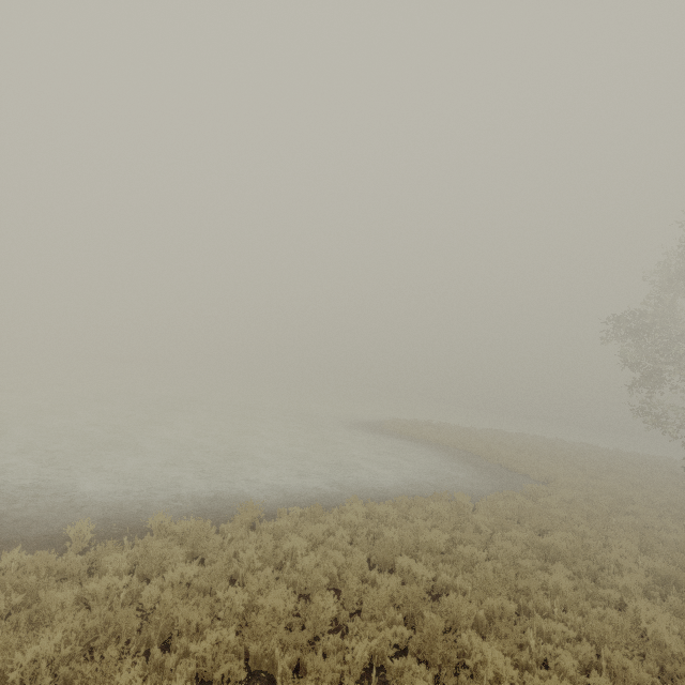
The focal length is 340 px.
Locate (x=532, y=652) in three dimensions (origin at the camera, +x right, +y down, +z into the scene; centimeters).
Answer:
(332, 541, 598)

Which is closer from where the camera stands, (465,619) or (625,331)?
(465,619)

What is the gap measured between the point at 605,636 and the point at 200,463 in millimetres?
13178

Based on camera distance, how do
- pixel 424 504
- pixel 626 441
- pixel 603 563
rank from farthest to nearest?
pixel 626 441
pixel 424 504
pixel 603 563

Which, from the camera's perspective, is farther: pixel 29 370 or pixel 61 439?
pixel 29 370

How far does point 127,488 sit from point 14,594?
6.11 m

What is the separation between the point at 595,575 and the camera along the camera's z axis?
29.6ft

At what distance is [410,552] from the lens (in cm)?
861

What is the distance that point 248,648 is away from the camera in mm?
5258

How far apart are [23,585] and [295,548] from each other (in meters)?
4.78

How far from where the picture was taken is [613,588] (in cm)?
811

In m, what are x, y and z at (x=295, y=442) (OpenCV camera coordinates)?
(-2.75, 5.92, 20.27)

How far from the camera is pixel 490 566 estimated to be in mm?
8078

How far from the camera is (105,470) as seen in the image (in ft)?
39.0

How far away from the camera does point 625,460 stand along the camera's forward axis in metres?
28.6

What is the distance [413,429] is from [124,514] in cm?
2340

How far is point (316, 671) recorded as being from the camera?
4.62 metres

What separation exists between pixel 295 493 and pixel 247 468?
320 centimetres

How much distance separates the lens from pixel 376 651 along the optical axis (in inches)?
203

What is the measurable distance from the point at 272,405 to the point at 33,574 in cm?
2955

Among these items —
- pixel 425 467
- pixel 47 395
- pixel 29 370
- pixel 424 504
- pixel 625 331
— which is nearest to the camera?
pixel 424 504

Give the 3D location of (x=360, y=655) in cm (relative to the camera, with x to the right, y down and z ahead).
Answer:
(25, 452, 495)

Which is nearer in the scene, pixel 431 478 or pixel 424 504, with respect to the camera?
pixel 424 504
